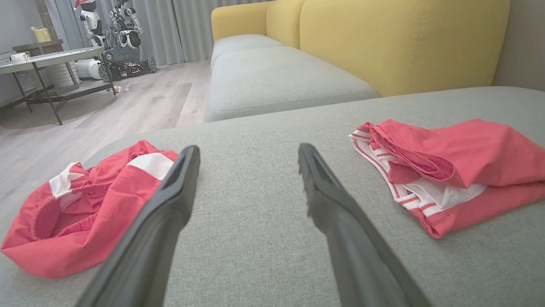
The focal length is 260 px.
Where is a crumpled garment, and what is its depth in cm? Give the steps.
Location: (85, 208)
Endpoints: (33, 275), (123, 149)
Size in the image = √((123 - 33)² + (275 - 149)²) = 155 px
Actual size ≈ 21.4 cm
Depth = focal length · actual size / size in the image = 260 · 21.4 / 155 = 35.9 cm
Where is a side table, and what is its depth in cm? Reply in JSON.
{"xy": [44, 59], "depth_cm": 171.0}
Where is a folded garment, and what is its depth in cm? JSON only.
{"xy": [461, 172], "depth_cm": 26.4}
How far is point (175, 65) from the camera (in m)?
3.57
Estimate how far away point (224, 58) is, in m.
1.50
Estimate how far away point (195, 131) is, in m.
0.54
